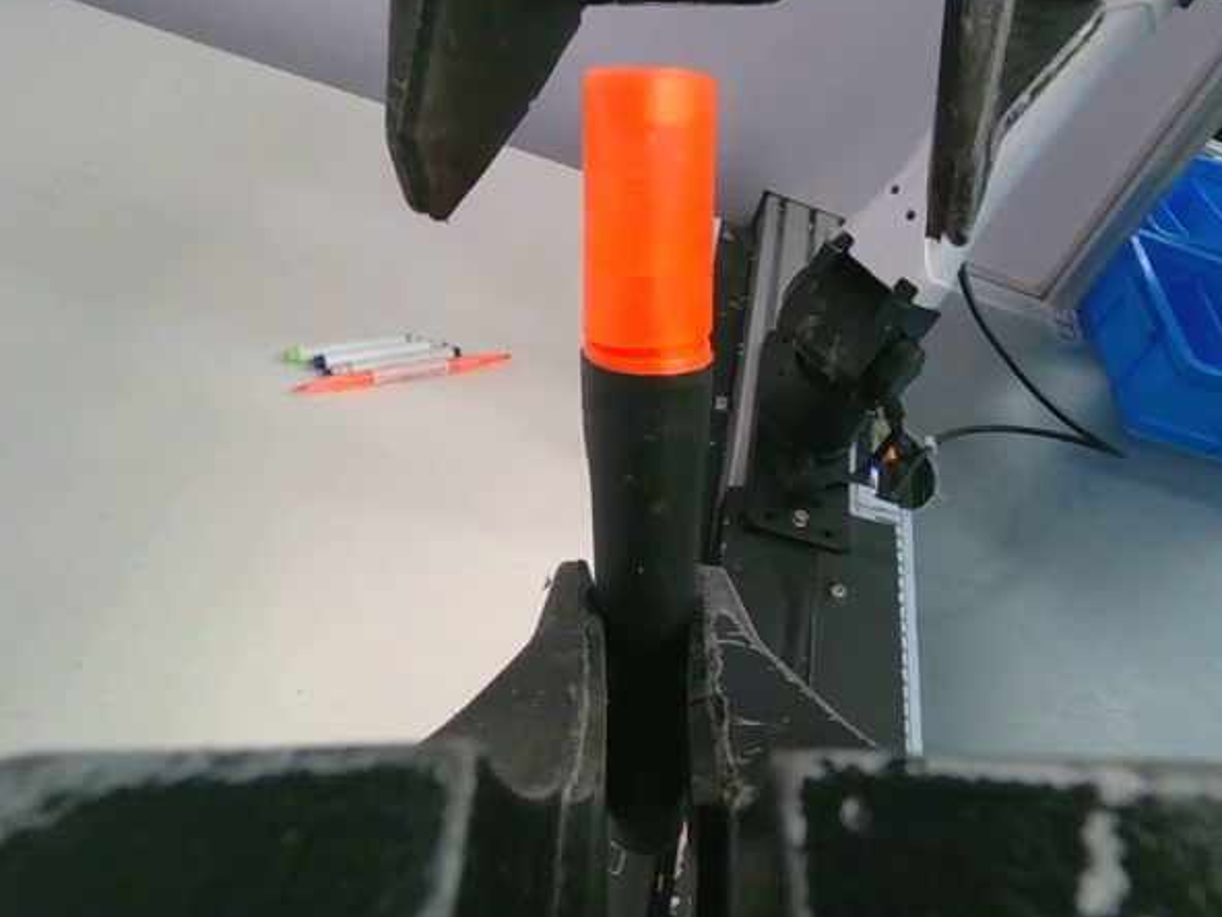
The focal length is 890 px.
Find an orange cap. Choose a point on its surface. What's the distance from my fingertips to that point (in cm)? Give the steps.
Where the fingertips would meet: pixel (656, 584), depth ≈ 14.9 cm
Orange cap: pixel (645, 104), depth ≈ 9.5 cm
Ahead = object depth - fingertip depth = 9.5 - 14.9 = -5.4 cm
Right of the fingertips ≈ -0.1 cm
Down from the fingertips ≈ -5.8 cm
Distance = √(ahead² + right² + down²) = √((-5.4)² + (-0.1)² + (-5.8)²) = 7.9 cm
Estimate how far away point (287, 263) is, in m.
0.60
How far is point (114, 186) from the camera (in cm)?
60.5
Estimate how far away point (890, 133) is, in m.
0.78
